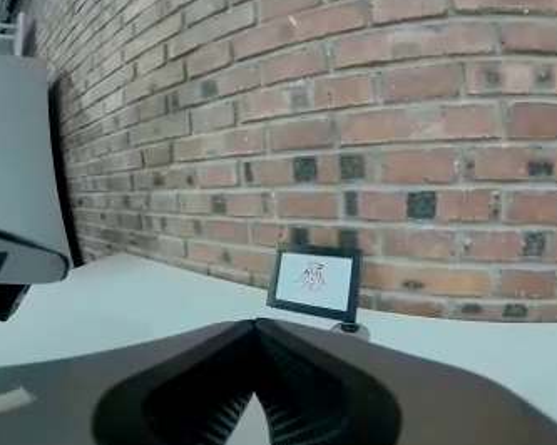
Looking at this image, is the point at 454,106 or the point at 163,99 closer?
the point at 454,106

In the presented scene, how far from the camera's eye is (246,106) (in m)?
0.42

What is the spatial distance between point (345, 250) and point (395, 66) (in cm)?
29.1

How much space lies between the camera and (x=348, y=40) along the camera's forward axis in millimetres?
322

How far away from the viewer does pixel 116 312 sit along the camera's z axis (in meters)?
0.42

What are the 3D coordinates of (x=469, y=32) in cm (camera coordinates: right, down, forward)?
(27.0, -25.2, 24.9)

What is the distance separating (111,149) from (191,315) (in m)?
0.57

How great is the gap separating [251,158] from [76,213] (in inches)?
36.14

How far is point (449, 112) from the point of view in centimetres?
29.7

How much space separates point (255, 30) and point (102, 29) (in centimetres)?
59.6

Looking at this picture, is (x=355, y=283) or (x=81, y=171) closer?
(x=355, y=283)

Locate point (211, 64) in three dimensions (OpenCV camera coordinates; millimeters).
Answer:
(-129, -310, 428)

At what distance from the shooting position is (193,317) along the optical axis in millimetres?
416

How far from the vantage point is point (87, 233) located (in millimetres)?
862

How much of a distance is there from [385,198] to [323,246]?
13.2 cm

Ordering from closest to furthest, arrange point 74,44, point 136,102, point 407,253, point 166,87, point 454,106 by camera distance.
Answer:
point 454,106, point 407,253, point 166,87, point 136,102, point 74,44

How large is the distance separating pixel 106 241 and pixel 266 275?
665mm

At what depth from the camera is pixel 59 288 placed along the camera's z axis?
1.620 feet

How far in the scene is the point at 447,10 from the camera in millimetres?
251

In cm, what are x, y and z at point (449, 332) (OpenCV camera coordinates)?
(24.9, 16.2, 32.4)

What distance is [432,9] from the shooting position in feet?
0.85

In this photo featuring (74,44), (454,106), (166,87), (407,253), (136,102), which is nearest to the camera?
(454,106)

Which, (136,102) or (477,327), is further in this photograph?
(136,102)
